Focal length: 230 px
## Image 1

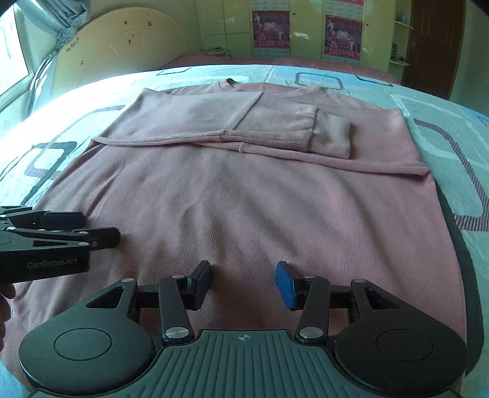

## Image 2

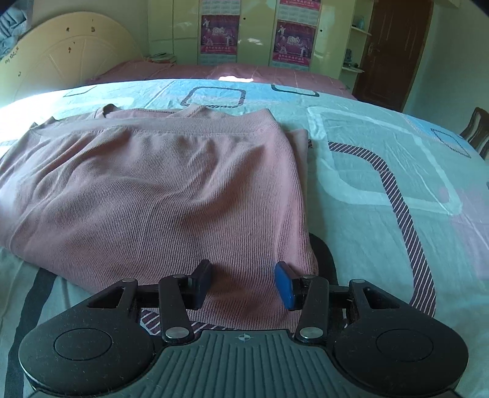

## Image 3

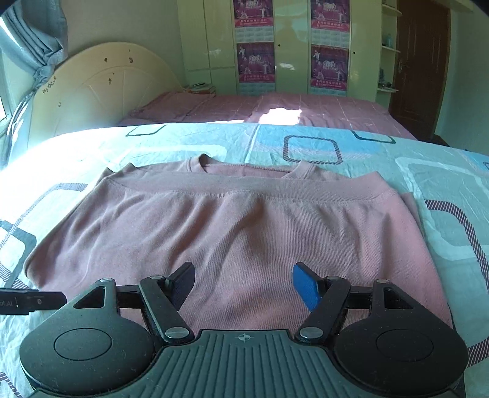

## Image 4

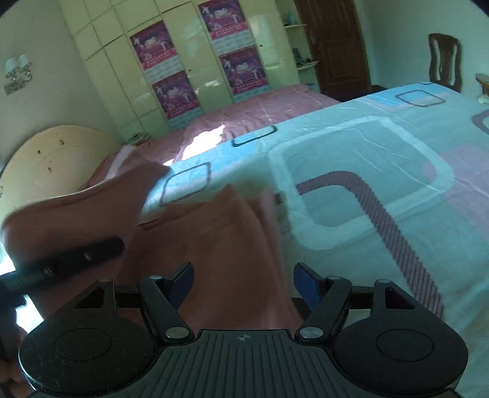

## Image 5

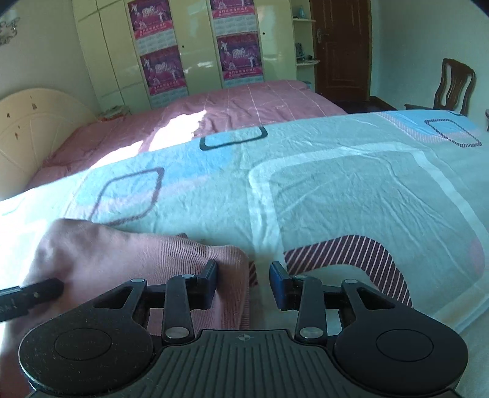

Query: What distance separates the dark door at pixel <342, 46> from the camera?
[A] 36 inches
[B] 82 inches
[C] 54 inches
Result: B
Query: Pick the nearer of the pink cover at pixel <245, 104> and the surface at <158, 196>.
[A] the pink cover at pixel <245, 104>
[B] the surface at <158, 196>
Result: B
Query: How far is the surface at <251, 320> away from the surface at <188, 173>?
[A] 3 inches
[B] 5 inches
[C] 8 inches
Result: C
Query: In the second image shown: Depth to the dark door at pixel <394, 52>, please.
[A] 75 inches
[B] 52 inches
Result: A
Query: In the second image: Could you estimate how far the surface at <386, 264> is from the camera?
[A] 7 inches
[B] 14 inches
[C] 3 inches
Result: A
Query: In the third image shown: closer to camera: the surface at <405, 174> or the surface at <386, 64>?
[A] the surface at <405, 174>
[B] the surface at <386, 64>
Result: A
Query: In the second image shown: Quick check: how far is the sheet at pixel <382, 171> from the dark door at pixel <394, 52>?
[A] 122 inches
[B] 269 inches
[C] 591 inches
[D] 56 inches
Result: A
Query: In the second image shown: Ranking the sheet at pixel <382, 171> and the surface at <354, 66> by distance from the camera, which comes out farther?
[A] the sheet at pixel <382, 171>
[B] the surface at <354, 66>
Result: B
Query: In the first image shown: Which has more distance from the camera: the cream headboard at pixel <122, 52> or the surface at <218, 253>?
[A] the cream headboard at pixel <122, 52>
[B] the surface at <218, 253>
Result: A
